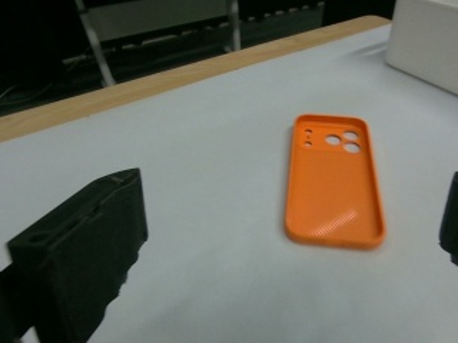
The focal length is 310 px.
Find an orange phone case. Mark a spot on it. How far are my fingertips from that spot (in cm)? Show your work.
Where the fingertips would meet: pixel (291, 192), depth ≈ 11.4 cm
Orange phone case: pixel (335, 217), depth ≈ 24.7 cm
Ahead = object depth - fingertip depth = 24.7 - 11.4 = 13.3 cm
Right of the fingertips ≈ 4.7 cm
Down from the fingertips ≈ 2.9 cm
Distance = √(ahead² + right² + down²) = √(13.3² + 4.7² + 2.9²) = 14.4 cm
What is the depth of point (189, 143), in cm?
31.8
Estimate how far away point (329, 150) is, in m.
0.305
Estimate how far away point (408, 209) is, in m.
0.254
